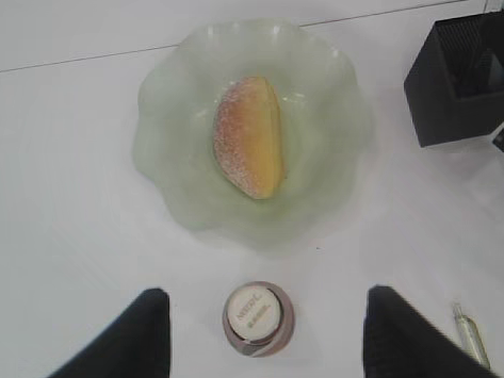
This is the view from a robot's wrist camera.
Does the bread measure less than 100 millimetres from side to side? Yes
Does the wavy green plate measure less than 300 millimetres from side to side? Yes
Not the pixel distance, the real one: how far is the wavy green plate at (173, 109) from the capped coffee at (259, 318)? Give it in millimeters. About 260 millimetres
